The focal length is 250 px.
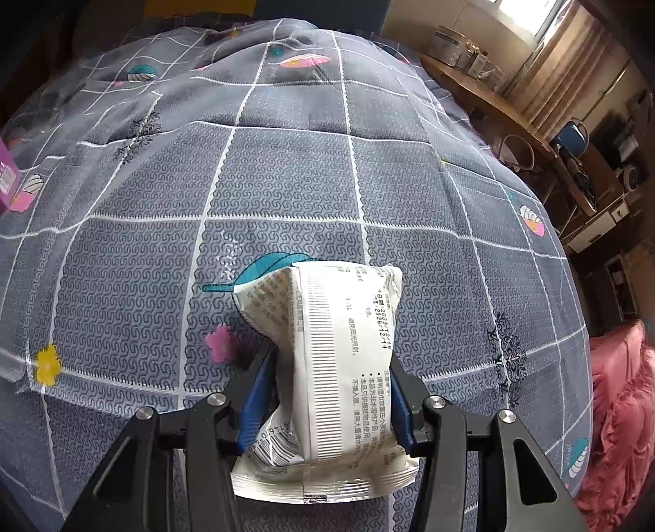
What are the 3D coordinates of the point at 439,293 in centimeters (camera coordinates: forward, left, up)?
(15.9, -7.7, -0.5)

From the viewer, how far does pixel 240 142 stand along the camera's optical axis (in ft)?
0.58

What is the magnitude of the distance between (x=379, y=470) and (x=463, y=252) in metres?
0.17

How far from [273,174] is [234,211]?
0.145 ft

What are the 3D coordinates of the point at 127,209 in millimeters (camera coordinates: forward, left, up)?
(130, 139, 54)

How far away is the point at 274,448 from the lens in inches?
3.09

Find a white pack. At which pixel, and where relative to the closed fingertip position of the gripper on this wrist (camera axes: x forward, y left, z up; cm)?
(327, 376), offset (-4.4, 0.0, 0.5)

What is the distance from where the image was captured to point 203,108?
0.600 feet

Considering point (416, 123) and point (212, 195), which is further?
point (416, 123)

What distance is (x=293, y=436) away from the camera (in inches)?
3.17

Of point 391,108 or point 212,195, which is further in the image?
point 391,108

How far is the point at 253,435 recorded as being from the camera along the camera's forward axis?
0.238 feet

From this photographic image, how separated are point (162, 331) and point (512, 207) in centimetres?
36.1

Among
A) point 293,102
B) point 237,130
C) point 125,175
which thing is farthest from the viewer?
point 293,102

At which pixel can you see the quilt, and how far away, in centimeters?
[143,266], 12.2 centimeters

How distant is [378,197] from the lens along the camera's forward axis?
0.600ft

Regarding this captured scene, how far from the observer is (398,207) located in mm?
182

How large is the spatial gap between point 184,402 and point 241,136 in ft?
0.66

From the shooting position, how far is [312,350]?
0.287 feet
